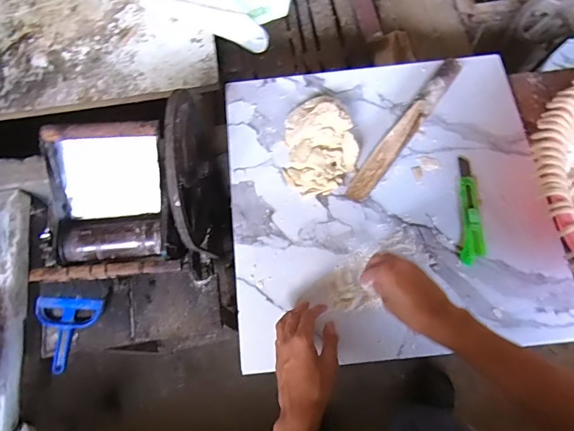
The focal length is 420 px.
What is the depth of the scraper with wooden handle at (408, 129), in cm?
70.1
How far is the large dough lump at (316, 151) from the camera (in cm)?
68.3
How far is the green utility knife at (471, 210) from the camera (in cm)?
65.8
